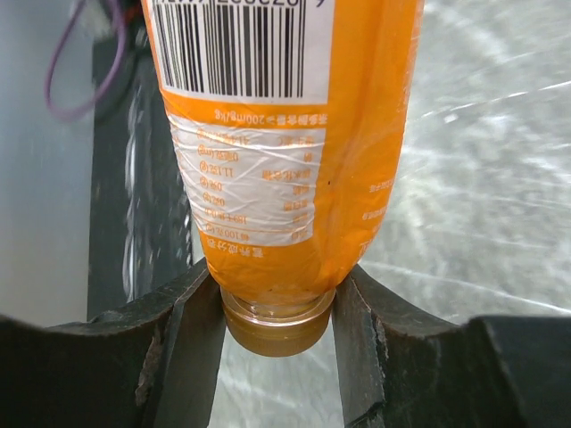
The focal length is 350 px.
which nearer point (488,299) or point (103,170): point (488,299)
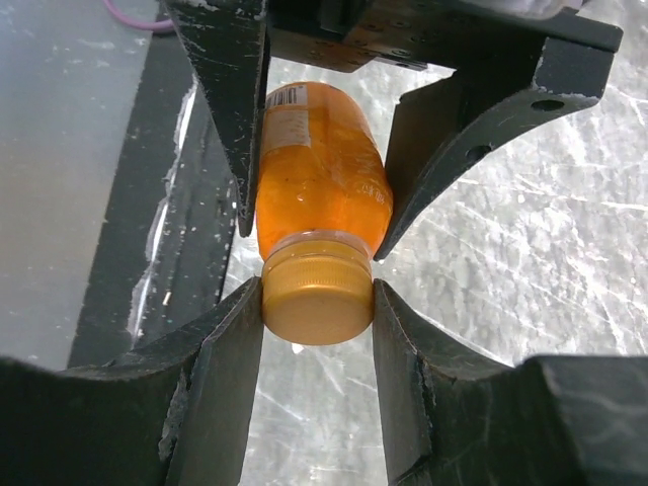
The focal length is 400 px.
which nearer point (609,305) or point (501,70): point (501,70)
